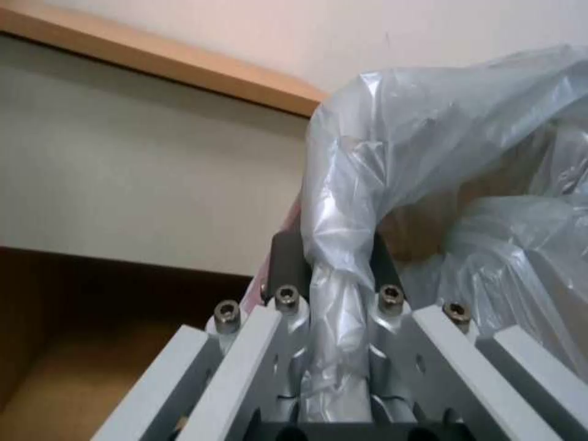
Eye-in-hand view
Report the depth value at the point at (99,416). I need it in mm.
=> 418 millimetres
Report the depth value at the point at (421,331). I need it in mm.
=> 81 millimetres
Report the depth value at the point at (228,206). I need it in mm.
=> 304 millimetres
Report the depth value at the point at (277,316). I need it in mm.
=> 87 millimetres
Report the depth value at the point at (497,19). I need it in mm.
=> 629 millimetres
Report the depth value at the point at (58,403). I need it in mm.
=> 416 millimetres
